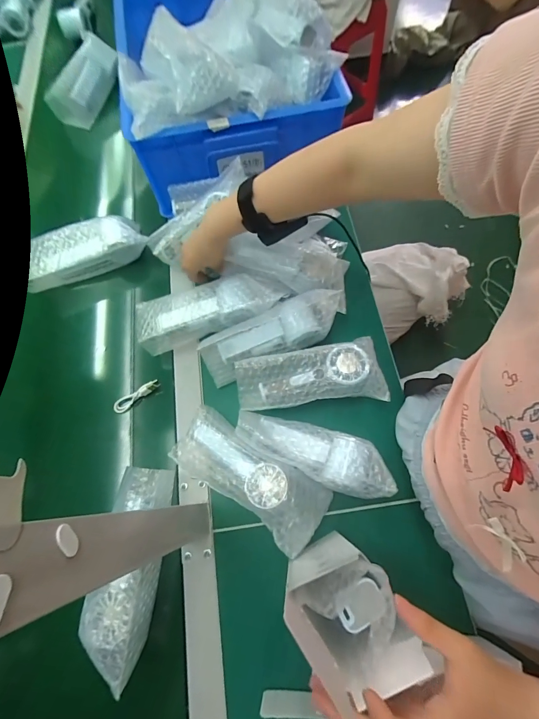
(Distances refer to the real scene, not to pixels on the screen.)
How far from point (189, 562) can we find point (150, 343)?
306 mm

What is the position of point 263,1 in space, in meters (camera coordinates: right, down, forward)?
(-0.009, -0.528, 0.499)

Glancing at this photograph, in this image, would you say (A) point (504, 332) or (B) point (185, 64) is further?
(B) point (185, 64)

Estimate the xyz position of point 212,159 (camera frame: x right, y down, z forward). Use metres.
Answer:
(-0.093, -0.324, 0.549)

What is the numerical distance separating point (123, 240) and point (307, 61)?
393mm

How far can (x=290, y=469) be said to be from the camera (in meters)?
0.41

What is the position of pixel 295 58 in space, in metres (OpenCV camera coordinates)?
(0.040, -0.451, 0.509)

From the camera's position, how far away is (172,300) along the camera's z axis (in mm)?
518

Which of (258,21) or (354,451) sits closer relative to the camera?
(354,451)

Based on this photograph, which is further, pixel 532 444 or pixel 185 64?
pixel 185 64

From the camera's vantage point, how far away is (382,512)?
1.468 feet

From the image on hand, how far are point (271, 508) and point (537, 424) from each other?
0.954ft

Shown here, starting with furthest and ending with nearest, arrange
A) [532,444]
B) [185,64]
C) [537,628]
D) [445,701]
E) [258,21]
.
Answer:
[258,21]
[185,64]
[537,628]
[445,701]
[532,444]

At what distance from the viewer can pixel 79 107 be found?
2.463 feet

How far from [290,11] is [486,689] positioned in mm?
772

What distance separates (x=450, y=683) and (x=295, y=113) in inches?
25.65

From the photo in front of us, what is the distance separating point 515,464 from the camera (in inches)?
7.95

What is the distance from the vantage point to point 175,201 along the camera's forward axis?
0.58 meters

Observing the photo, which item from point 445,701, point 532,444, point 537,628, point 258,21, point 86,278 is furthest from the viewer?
point 86,278

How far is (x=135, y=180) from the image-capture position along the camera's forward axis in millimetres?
664

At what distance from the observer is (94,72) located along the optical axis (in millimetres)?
743

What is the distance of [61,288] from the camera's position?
2.019 feet

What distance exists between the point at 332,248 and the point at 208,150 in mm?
253
